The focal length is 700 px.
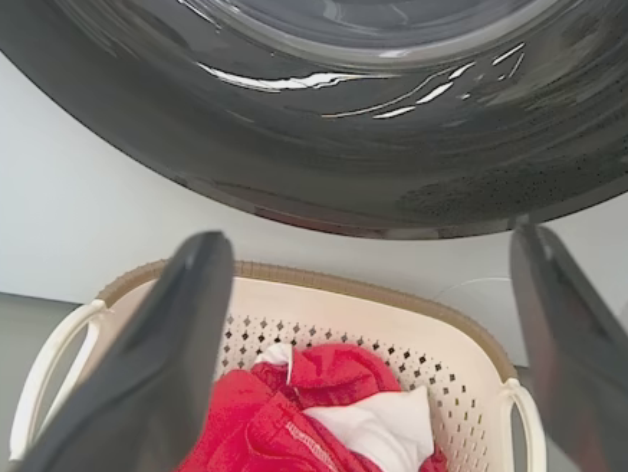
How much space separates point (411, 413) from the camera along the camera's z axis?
48.4cm

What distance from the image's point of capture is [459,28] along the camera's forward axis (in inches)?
16.62

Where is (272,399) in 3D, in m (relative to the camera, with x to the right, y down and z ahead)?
(-0.024, 0.101, 0.449)

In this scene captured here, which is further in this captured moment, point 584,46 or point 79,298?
point 79,298

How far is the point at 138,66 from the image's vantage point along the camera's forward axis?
437mm

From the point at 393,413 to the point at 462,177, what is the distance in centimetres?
16.7

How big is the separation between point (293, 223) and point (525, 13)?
0.200m

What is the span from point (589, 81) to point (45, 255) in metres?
0.421

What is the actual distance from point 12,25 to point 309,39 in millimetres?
172

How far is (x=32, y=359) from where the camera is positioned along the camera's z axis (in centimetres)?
56.8

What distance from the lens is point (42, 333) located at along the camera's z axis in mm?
584

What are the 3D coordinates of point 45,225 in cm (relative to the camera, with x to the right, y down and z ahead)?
(-19.7, -0.9, 54.4)

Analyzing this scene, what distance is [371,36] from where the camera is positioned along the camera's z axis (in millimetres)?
435

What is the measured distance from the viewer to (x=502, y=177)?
430 mm

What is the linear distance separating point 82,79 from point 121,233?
144mm

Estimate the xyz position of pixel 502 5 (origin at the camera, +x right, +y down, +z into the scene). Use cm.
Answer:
(11.7, -14.3, 41.2)

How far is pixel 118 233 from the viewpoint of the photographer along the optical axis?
543mm

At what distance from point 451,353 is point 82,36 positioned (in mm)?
327

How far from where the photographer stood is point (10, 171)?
512 mm
